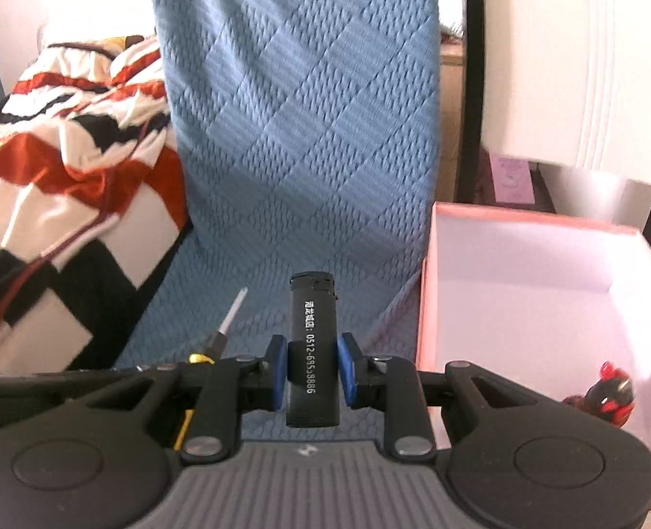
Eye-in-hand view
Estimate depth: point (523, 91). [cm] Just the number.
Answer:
31.9
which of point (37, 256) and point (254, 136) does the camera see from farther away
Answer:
point (254, 136)
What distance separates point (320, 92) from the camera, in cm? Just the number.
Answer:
38.3
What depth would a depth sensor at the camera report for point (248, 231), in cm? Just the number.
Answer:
51.6
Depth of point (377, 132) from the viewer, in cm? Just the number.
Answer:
39.2
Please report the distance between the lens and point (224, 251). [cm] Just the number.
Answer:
53.1
